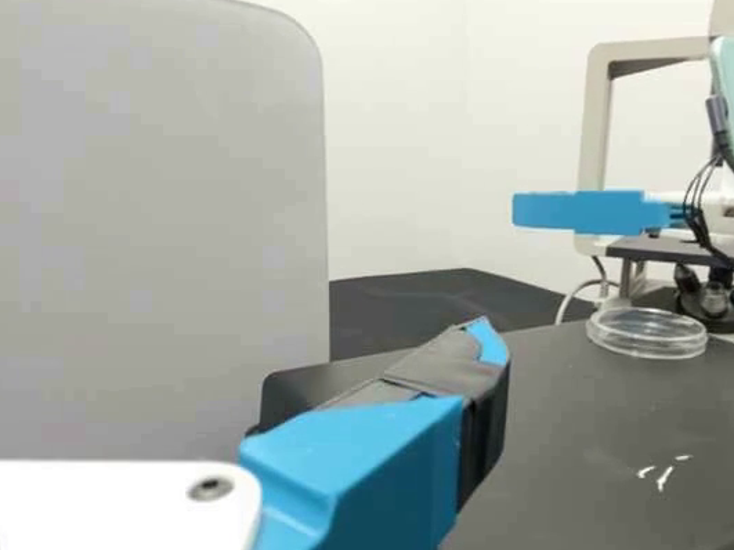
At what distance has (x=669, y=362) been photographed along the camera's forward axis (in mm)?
407

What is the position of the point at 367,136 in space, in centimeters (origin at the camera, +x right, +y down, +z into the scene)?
(0.0, -26.6, 118.1)

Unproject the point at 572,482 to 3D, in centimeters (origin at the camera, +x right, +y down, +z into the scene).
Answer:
(9.0, 9.0, 26.8)

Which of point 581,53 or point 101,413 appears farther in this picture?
point 581,53

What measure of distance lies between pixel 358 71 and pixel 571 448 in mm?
978

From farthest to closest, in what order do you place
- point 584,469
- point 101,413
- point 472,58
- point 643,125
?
point 472,58, point 643,125, point 101,413, point 584,469

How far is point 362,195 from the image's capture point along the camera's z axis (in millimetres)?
1202

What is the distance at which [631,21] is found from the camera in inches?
37.41

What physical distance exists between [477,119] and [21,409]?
1044 millimetres

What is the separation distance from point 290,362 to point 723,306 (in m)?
0.373

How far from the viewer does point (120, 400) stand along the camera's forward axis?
38.4 cm

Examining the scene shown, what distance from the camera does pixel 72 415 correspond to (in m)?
0.371

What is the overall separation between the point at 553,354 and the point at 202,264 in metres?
0.243

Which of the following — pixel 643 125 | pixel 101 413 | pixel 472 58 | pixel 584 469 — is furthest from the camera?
pixel 472 58

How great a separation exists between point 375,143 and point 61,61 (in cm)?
88.9

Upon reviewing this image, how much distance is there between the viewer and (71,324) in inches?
14.20

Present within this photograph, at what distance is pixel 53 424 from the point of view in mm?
367

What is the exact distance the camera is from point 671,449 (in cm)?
29.5

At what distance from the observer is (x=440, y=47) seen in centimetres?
121.6

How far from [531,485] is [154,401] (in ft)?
0.790

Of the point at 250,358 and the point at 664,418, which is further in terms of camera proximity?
the point at 250,358

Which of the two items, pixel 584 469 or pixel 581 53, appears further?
pixel 581 53

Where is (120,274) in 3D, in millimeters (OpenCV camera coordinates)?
(-143, 0, 370)
